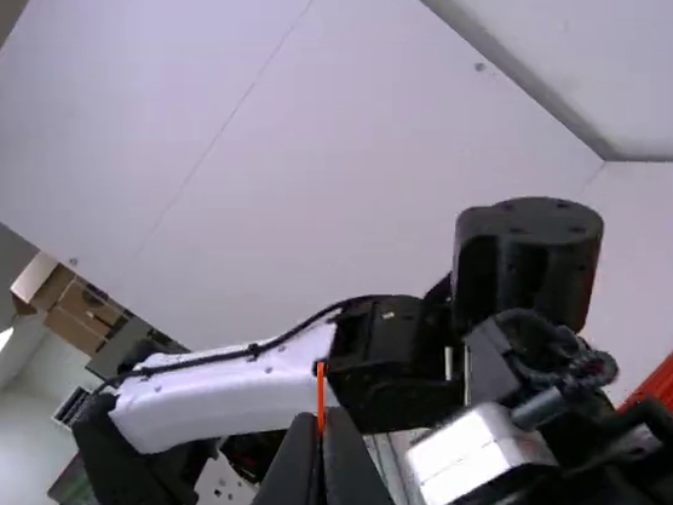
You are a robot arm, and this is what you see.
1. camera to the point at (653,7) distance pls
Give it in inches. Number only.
21.7
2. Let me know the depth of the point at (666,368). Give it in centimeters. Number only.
52.9
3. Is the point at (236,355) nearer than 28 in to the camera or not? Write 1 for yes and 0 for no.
1
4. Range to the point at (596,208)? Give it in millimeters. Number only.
844
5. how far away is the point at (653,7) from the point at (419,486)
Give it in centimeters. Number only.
62.0
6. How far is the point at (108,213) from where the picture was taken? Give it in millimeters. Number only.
843
